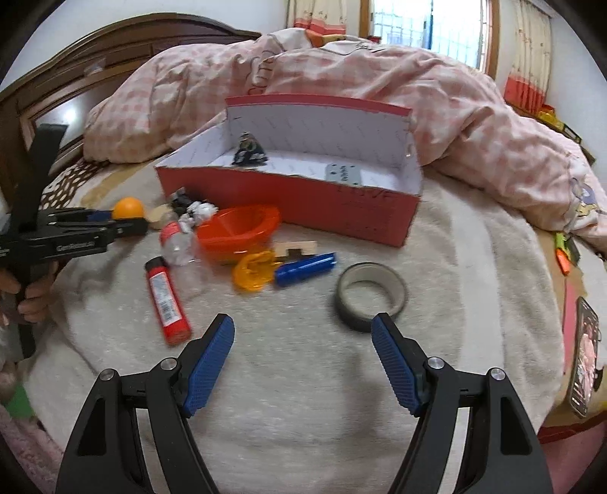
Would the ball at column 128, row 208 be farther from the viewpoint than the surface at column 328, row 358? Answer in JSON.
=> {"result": true}
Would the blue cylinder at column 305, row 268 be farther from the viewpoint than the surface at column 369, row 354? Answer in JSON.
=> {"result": true}
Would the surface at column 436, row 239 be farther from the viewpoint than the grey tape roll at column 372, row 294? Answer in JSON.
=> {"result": true}
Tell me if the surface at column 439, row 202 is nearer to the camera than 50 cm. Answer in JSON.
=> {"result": true}
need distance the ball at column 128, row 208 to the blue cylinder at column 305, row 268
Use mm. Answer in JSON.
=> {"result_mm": 191}
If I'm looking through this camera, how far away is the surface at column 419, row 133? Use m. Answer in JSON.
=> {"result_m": 0.250}
